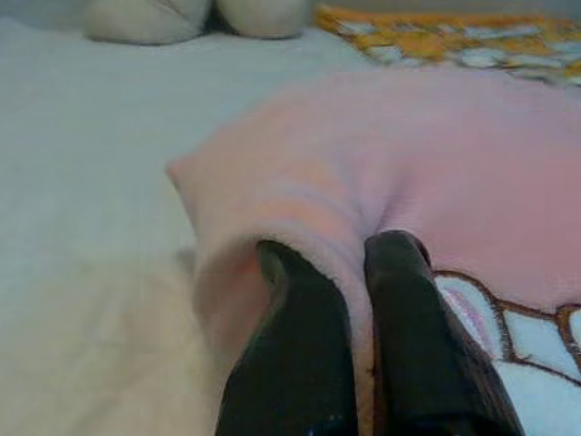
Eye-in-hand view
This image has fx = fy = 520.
Need depth of the spot at (478, 362) from the camera.
[A] 2.6 inches
[B] 1.4 inches
A
How far would I have to move to get from the spot at (463, 216) to the spot at (29, 372) in a straight line?
[A] 25.8 inches
[B] 17.4 inches
[C] 11.7 inches
C
Which has the larger depth value, the spot at (499, 337) or the spot at (463, 216)?
[A] the spot at (499, 337)
[B] the spot at (463, 216)
B
Check whether the distance from the camera to the spot at (24, 435) exceeds 20 inches.
[A] Yes
[B] No
B
How far into the scene is the spot at (58, 294), counting from the camera?
[A] 15.1 inches
[B] 7.1 inches
A
Can you tell me which is farther away, the spot at (29, 372) or the spot at (319, 192)?
[A] the spot at (29, 372)
[B] the spot at (319, 192)
A
I'd like to know the distance between the spot at (478, 362) and the spot at (58, 294).
[A] 1.8 inches
[B] 3.6 inches
[C] 14.8 inches
[D] 7.3 inches
C
